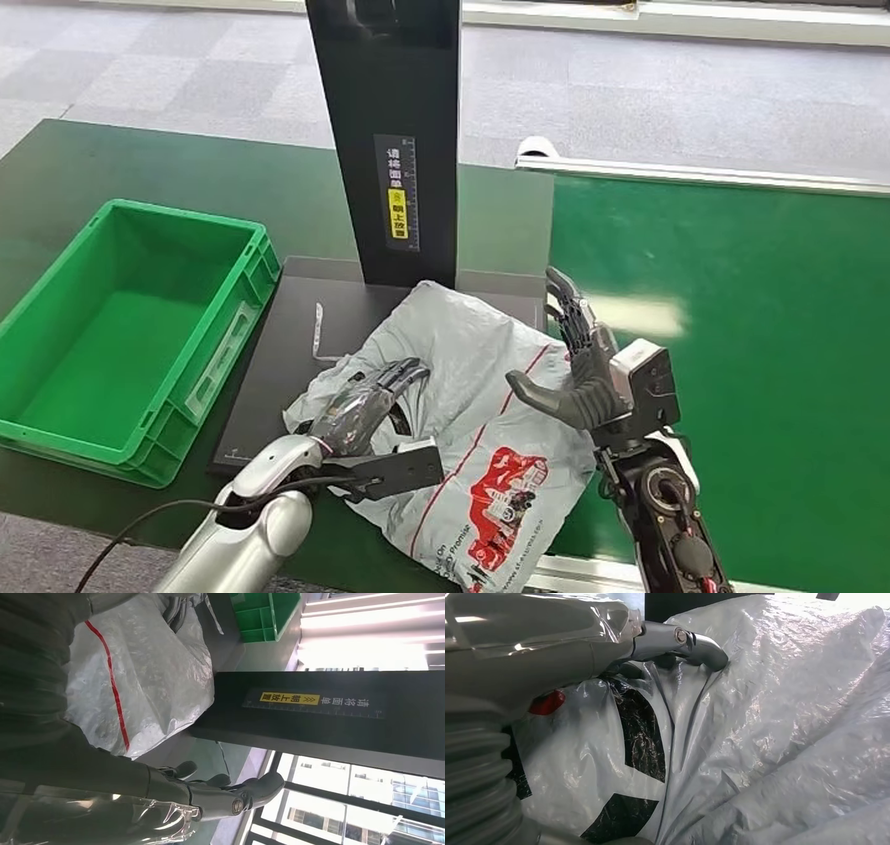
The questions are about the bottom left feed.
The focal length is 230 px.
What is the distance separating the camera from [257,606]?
1.378ft
